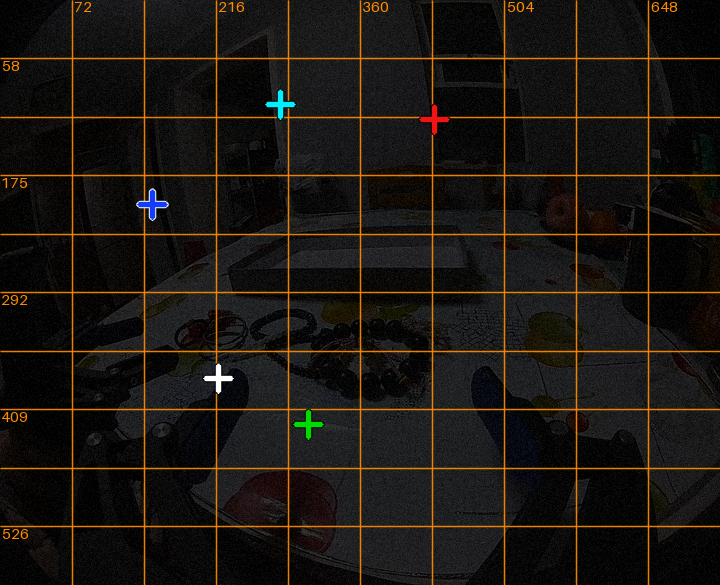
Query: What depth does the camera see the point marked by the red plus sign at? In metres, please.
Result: 1.22 m
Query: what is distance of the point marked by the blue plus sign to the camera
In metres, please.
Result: 2.60 m
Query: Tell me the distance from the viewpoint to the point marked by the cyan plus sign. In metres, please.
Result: 1.42 m
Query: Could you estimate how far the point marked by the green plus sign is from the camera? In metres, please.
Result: 0.15 m
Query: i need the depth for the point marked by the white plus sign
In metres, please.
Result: 0.19 m
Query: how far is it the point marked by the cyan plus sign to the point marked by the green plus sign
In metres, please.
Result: 1.87 m
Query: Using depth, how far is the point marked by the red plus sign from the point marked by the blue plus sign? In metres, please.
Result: 3.24 m
